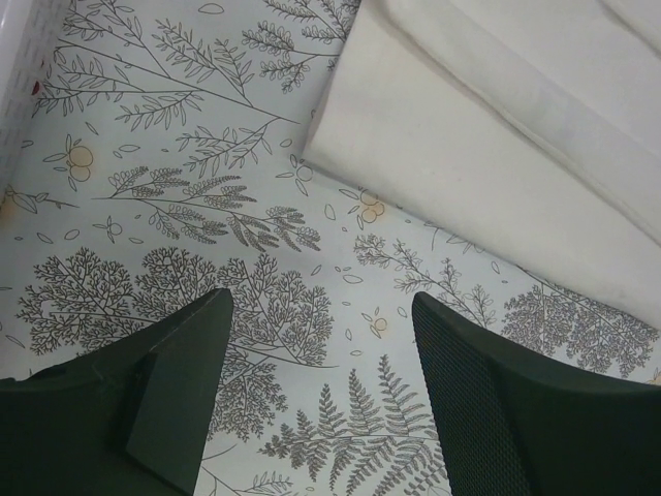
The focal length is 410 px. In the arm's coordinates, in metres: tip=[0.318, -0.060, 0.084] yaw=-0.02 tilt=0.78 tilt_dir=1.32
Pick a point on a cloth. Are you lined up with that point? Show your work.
Cloth: pixel (398, 128)
Going straight down, the gripper lands at: (292, 270)
Offset right in the image: about 0.056 m
Offset up in the image: about 0.075 m
Image right, in the arm's axes = (cos(yaw), sin(yaw)) = (cos(-0.02), sin(-0.02)) = (1.000, -0.020)
Image up, in the arm's axes = (-sin(yaw), cos(yaw)) = (0.020, 1.000)
Move = offset right * image right + offset up * image up = 0.056 * (1.000, -0.020) + 0.075 * (0.020, 1.000) = (0.058, 0.074) m
Target = tip + move = (0.318, -0.060) + (0.058, 0.074) = (0.376, 0.014) m
Length of the move = sqrt(0.058^2 + 0.074^2) = 0.094 m
Lined up (within 0.02 m)? 0.094 >= 0.02, so no
